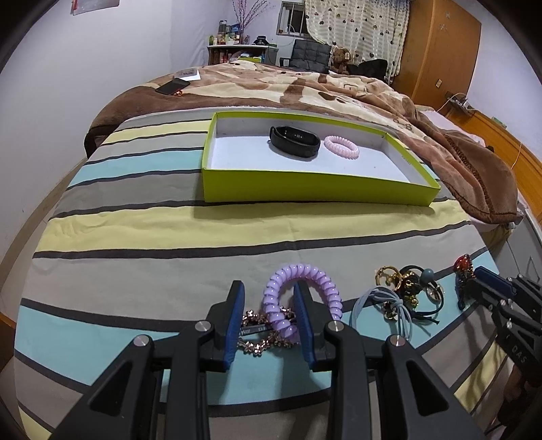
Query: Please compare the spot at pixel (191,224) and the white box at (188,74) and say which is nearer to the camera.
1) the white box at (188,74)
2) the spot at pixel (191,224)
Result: 2)
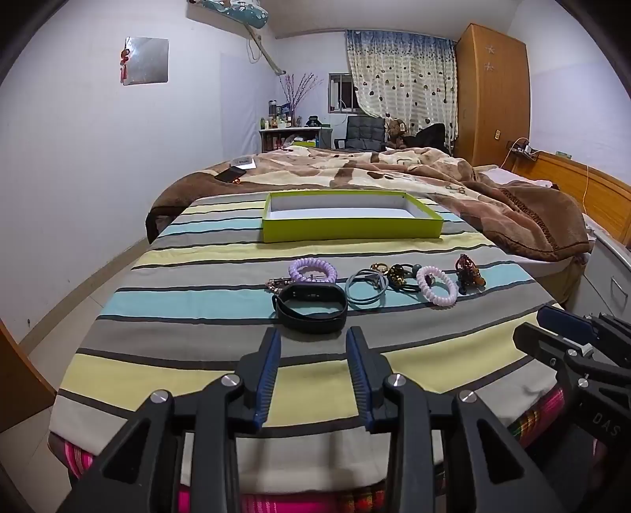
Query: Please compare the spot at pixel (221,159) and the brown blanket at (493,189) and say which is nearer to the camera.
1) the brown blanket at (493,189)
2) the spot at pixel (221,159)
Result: 1)
